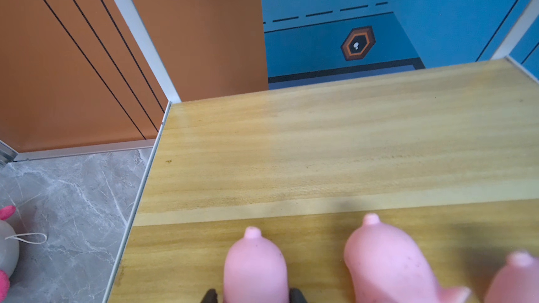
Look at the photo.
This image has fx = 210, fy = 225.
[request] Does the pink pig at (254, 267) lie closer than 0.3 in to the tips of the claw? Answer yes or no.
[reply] no
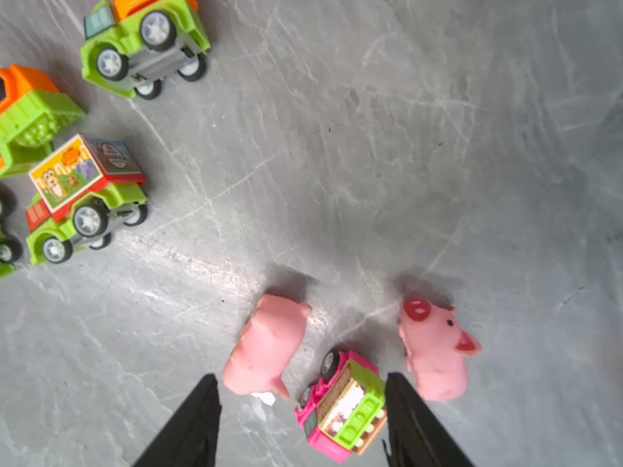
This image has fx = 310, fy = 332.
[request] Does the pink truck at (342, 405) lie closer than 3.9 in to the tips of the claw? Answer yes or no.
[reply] yes
